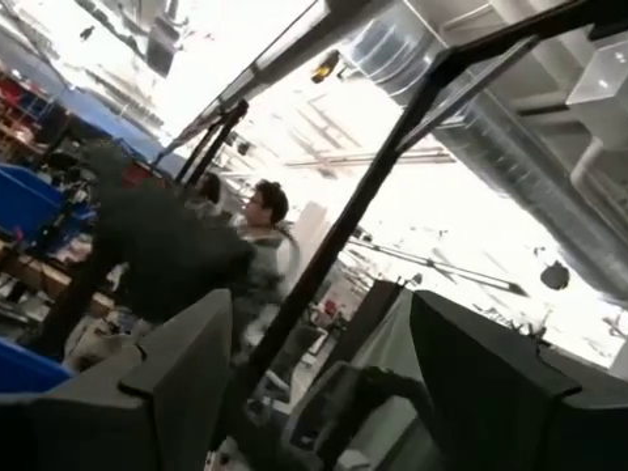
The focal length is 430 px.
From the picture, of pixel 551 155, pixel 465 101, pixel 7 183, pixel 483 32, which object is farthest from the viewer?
pixel 551 155

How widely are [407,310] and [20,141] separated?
5010mm

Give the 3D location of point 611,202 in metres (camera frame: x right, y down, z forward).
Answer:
(1.691, -0.189, 2.481)

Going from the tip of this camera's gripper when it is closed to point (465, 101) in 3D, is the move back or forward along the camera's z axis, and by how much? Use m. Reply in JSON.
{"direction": "forward", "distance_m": 0.732}

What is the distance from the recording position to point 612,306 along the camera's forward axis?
11.850ft

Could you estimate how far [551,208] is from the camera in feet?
10.170

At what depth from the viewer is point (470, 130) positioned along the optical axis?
267.2 centimetres

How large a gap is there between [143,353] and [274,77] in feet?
9.390

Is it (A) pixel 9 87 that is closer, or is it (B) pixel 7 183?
(B) pixel 7 183

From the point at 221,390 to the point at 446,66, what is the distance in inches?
37.84

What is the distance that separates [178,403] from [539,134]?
130.15 inches

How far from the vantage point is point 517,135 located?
109.11 inches

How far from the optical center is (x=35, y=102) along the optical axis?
5074 millimetres

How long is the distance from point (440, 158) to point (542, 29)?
274.7cm

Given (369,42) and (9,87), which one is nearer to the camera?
(369,42)

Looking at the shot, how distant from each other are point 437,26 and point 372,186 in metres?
2.015

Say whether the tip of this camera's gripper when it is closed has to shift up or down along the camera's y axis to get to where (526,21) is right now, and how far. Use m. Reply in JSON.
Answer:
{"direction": "up", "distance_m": 0.384}

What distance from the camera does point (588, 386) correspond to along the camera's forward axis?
2.44 inches

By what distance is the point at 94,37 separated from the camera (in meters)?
4.916

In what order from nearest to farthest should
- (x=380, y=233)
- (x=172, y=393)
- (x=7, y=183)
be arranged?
(x=172, y=393) → (x=7, y=183) → (x=380, y=233)

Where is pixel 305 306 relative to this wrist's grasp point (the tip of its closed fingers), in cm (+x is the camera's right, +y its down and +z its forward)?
(-2.3, 12.8, 76.6)

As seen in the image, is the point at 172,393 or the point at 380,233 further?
the point at 380,233

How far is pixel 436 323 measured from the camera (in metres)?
0.093

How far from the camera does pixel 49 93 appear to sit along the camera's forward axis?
5.038 m

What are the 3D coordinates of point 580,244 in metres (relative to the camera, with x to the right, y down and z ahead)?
(2.019, 0.066, 3.301)

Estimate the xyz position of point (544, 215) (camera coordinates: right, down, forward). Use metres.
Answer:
(1.673, -0.146, 3.150)

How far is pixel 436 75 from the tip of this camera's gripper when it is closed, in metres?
0.935
